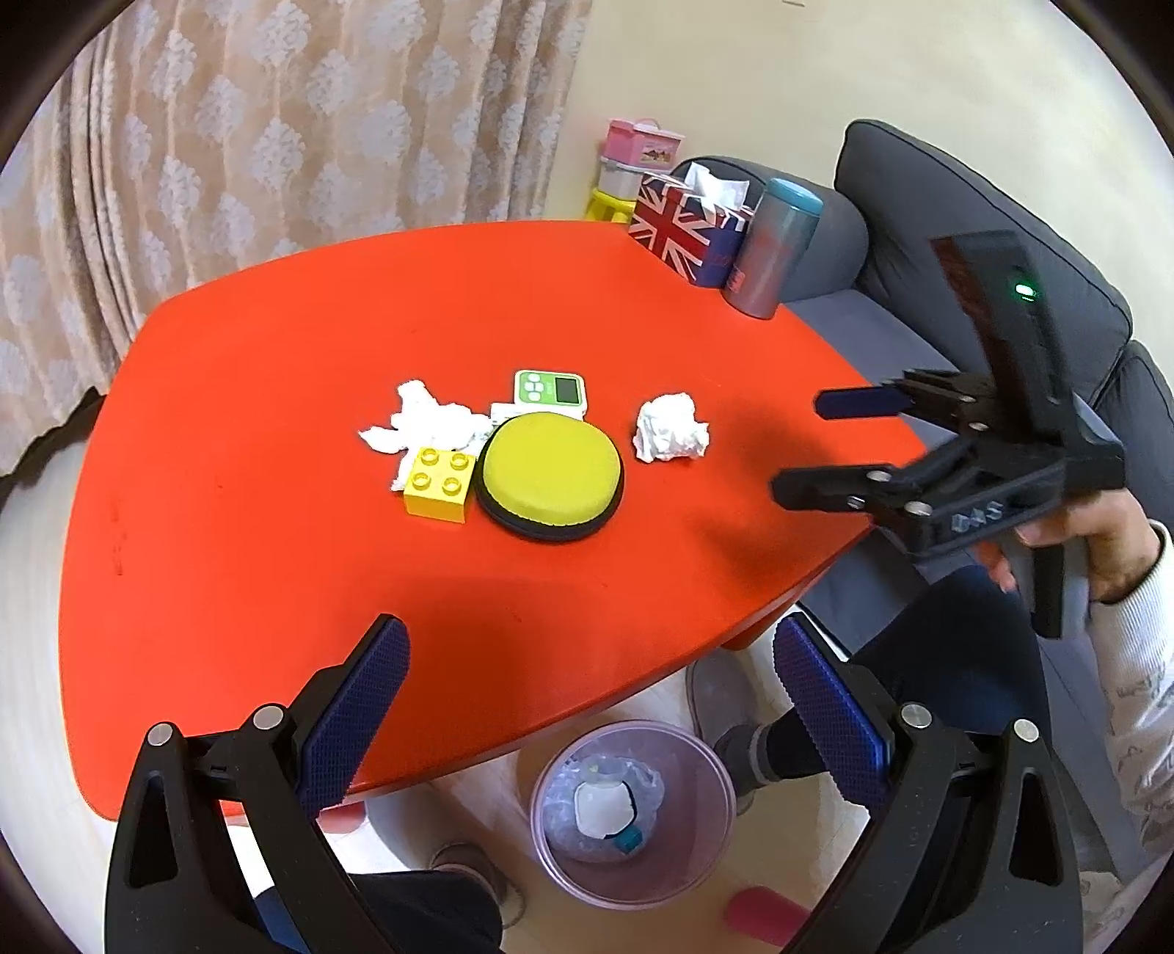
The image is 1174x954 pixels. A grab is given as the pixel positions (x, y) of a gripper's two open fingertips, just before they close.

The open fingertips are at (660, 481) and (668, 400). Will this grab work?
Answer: Yes

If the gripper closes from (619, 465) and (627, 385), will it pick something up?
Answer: No

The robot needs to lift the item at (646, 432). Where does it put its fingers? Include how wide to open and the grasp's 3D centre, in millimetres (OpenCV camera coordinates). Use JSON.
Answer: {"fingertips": [[621, 417], [714, 459]], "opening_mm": 65, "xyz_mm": [49, -38, 286]}

